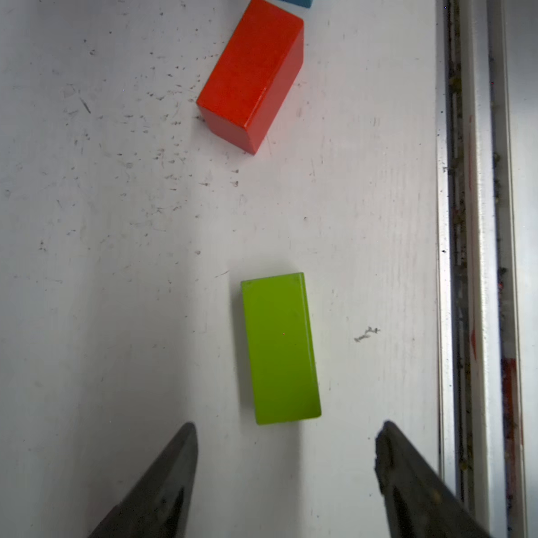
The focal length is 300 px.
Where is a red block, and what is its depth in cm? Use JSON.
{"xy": [253, 75], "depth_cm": 14.8}
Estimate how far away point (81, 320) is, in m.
0.17
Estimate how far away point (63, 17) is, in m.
0.19
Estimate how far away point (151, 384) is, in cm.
16.7
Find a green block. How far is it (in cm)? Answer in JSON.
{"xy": [275, 297], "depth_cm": 13.9}
